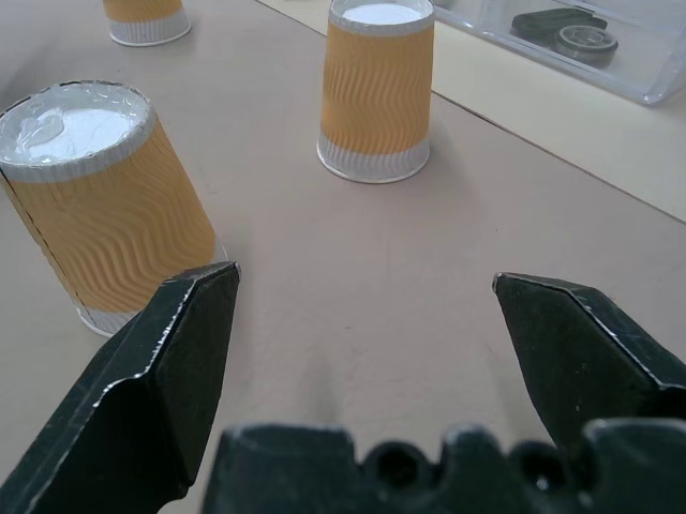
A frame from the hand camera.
How much farther than the point at <377, 258> is the point at <163, 40> from the camera in millimetres? Number only.
Answer:
166
Could you estimate how far the point at <124, 301> is from the camera in millimetres? Number only.
Answer:
166
is the camera less than 400 millimeters away from the point at <536, 181>
Reply YES or NO.
Answer:
YES
Report the depth value at the point at <309, 136>. I need it in millimetres. Number only.
Answer:
284
